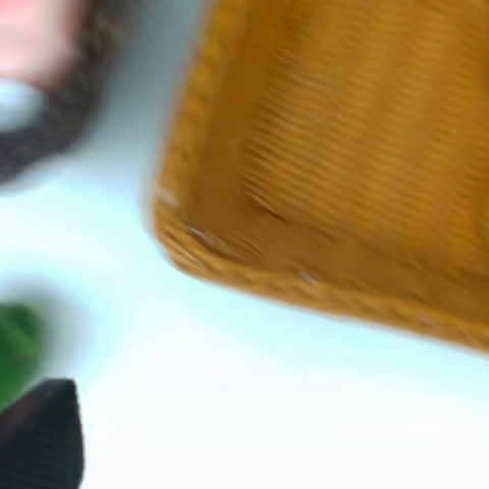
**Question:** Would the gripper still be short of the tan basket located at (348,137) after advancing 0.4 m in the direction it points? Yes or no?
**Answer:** no

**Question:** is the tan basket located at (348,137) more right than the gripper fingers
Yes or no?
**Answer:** yes

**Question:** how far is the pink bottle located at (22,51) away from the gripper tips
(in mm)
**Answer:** about 226 mm

